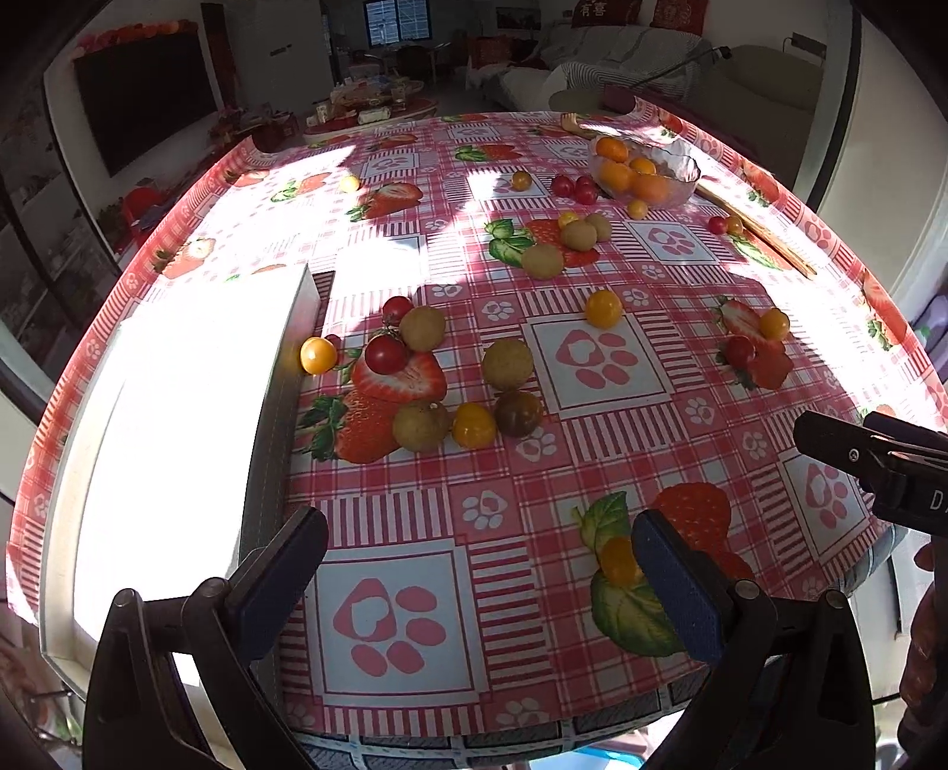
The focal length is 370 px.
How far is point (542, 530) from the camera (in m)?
0.15
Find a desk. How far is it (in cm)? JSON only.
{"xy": [741, 196], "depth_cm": 33.5}
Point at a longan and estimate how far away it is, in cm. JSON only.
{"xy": [422, 329], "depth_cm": 19.0}
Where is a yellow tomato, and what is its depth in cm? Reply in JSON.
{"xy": [319, 356], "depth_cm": 18.8}
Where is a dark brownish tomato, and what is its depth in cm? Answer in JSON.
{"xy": [519, 414], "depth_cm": 16.2}
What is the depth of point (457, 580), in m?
0.14
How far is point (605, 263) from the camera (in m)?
0.25
